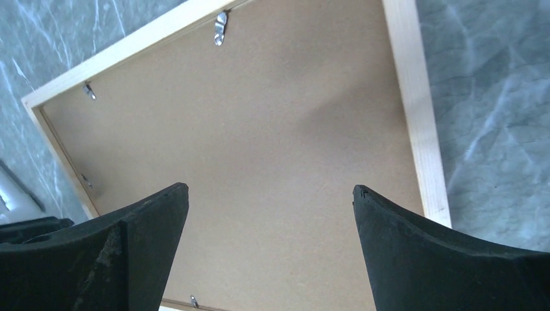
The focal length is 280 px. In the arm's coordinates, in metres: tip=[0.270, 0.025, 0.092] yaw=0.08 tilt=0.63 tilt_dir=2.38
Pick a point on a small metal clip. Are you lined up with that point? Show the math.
Small metal clip: pixel (220, 24)
Where the gripper would land if lowered vertically: (320, 139)
Gap right in the image ≈ -0.083 m
Gap up in the image ≈ 0.082 m
Image right, in the arm's axes = (cos(yaw), sin(yaw)) = (cos(0.08), sin(0.08)) = (0.997, 0.080)
Image up, in the arm's axes = (-sin(yaw), cos(yaw)) = (-0.080, 0.997)
Move = gap right × image right + gap up × image up = -0.083 × (0.997, 0.080) + 0.082 × (-0.080, 0.997) = (-0.089, 0.075) m
Goal = tip + move = (0.270, 0.025) + (-0.089, 0.075) = (0.181, 0.100) m
Distance to move = √((-0.089)² + 0.075²) = 0.116 m
Lined up (within 0.02 m)? 0.116 ≥ 0.02, so no
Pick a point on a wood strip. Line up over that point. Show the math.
Wood strip: pixel (401, 14)
Where the gripper would land if lowered vertically: (320, 139)
Gap right in the image ≈ 0.045 m
Gap up in the image ≈ 0.087 m
Image right, in the arm's axes = (cos(yaw), sin(yaw)) = (cos(0.08), sin(0.08)) = (0.997, 0.080)
Image up, in the arm's axes = (-sin(yaw), cos(yaw)) = (-0.080, 0.997)
Move = gap right × image right + gap up × image up = 0.045 × (0.997, 0.080) + 0.087 × (-0.080, 0.997) = (0.038, 0.090) m
Goal = tip + move = (0.270, 0.025) + (0.038, 0.090) = (0.308, 0.115) m
Distance to move = √(0.038² + 0.090²) = 0.098 m
Lined up already (within 0.02 m)? 0.098 ≥ 0.02, so no
